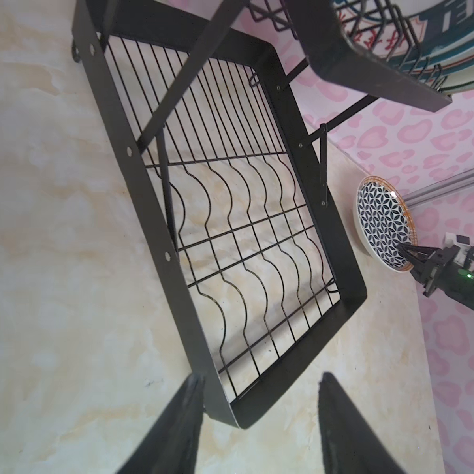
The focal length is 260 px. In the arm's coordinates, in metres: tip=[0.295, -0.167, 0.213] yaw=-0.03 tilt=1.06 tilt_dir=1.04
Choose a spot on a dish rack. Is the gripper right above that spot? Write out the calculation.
Dish rack: at (251, 252)
Where the gripper would land: (112, 368)
Offset right in the picture ~ 0.142 m
Offset up in the picture ~ 0.130 m
Picture right, in the arm's axes = (cos(yaw), sin(yaw)) = (cos(-0.03), sin(-0.03)) = (1.000, -0.030)
Picture up, in the arm's axes = (-sin(yaw), cos(yaw)) = (0.030, 1.000)
Move = offset right * picture right + offset up * picture up = 0.142 * (1.000, -0.030) + 0.130 * (0.030, 1.000) = (0.146, 0.126) m
Target = tip + move = (0.295, -0.167) + (0.146, 0.126) = (0.441, -0.041) m
Distance to move = sqrt(0.146**2 + 0.126**2) = 0.193 m
Lined up (within 0.02 m)? 0.193 >= 0.02, so no
